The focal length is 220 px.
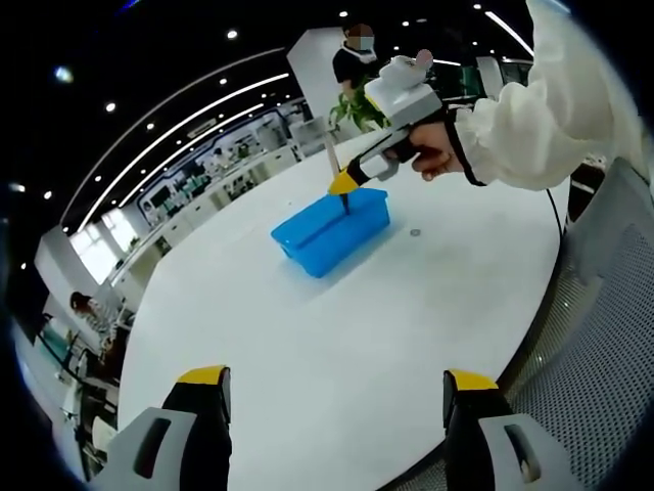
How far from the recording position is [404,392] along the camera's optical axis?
15.5 centimetres

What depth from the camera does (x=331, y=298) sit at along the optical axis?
0.871ft

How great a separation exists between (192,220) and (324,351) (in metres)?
2.659

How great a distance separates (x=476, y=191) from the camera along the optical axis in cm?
32.6

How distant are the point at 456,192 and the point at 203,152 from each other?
555.7 cm

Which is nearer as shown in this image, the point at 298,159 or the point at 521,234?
the point at 521,234

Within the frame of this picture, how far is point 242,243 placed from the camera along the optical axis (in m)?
0.495

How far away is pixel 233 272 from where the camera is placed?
0.406 m

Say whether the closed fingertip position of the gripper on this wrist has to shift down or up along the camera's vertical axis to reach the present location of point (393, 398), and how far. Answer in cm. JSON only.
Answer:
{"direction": "down", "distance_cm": 5.3}

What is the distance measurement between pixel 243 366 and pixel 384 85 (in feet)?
1.161

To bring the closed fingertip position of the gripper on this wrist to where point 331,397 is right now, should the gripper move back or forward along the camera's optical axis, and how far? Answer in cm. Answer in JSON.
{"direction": "forward", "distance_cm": 5.7}

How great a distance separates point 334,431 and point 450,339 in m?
0.133

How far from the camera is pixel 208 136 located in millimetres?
3746

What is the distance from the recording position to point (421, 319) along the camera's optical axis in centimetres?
20.1

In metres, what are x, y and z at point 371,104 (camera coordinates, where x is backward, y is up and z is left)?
(-0.544, 0.516, -0.099)

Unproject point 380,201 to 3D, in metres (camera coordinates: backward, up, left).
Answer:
(-0.311, 0.098, -0.061)

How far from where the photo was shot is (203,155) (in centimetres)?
388.0

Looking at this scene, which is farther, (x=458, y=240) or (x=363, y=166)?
(x=458, y=240)

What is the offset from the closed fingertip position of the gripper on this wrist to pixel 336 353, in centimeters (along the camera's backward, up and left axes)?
(-9.1, -2.9, 0.7)

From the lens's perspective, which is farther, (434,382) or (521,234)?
(521,234)

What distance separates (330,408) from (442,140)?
0.942 feet

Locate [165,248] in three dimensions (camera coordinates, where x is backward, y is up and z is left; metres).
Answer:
(-2.848, 0.322, 3.063)

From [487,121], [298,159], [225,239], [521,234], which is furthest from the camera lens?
[298,159]

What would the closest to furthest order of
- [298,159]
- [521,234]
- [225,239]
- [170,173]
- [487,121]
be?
[487,121] → [521,234] → [225,239] → [298,159] → [170,173]

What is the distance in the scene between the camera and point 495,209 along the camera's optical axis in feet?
0.903

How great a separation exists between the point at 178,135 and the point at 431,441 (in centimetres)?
606.7

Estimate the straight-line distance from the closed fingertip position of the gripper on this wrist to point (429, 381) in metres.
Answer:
0.090
